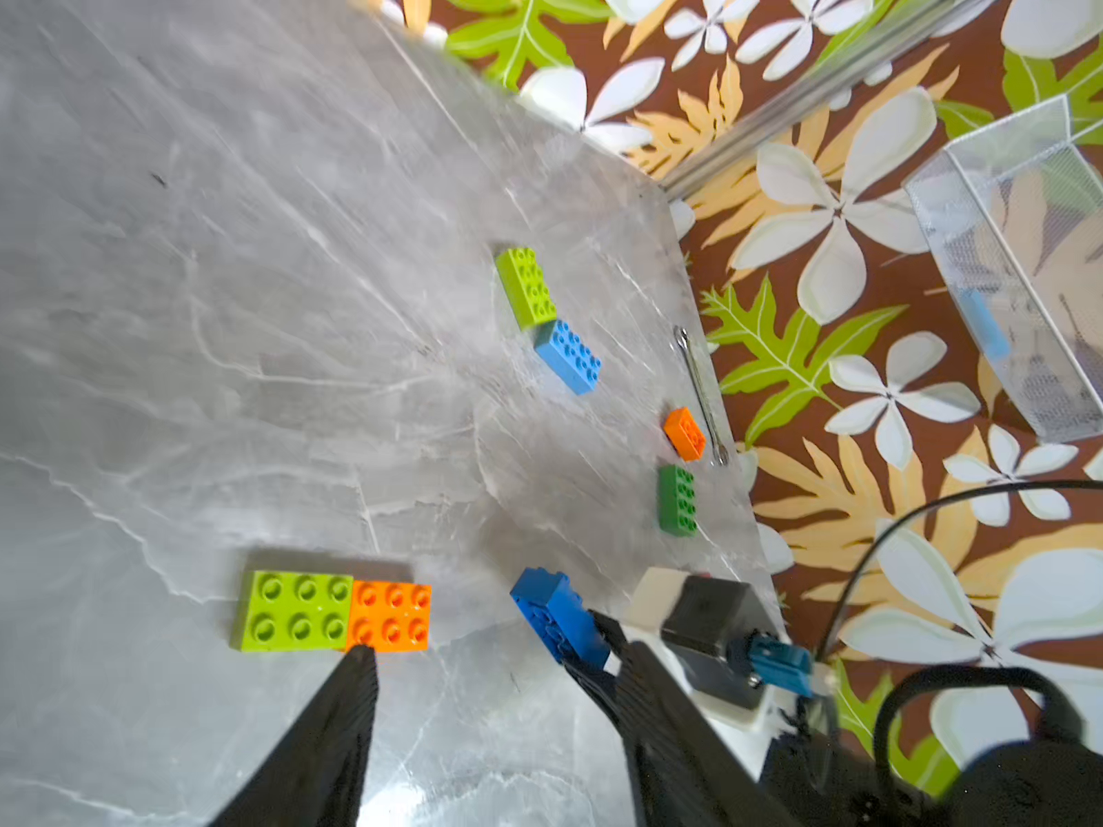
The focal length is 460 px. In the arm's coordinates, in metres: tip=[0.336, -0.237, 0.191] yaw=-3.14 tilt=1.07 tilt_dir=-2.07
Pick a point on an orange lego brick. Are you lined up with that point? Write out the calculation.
Orange lego brick: at (392, 607)
Going straight down, the gripper lands at: (259, 646)
Error right in the picture ≈ 0.063 m
Error up in the picture ≈ 0.016 m
Picture right, in the arm's axes = (cos(yaw), sin(yaw)) = (cos(-3.14), sin(-3.14)) = (-1.000, -0.002)
Picture up, in the arm's axes = (-sin(yaw), cos(yaw)) = (0.002, -1.000)
Move = error right × picture right + error up × picture up = 0.063 × (-1.000, -0.002) + 0.016 × (0.002, -1.000) = (-0.063, -0.016) m
New position = tip + move = (0.336, -0.237) + (-0.063, -0.016) = (0.273, -0.253) m
Length of the move = √((-0.063)² + (-0.016)²) = 0.065 m
Lined up (within 0.02 m)? 0.065 ≥ 0.02, so no
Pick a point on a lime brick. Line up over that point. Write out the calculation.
Lime brick: at (291, 607)
Going straight down, the gripper lands at: (259, 646)
Error right in the picture ≈ 0.011 m
Error up in the picture ≈ 0.015 m
Picture right, in the arm's axes = (cos(yaw), sin(yaw)) = (cos(-3.14), sin(-3.14)) = (-1.000, -0.002)
Picture up, in the arm's axes = (-sin(yaw), cos(yaw)) = (0.002, -1.000)
Move = error right × picture right + error up × picture up = 0.011 × (-1.000, -0.002) + 0.015 × (0.002, -1.000) = (-0.011, -0.015) m
New position = tip + move = (0.336, -0.237) + (-0.011, -0.015) = (0.325, -0.252) m
Length of the move = √((-0.011)² + (-0.015)²) = 0.019 m
Lined up already (within 0.02 m)? 0.019 < 0.02, so yes
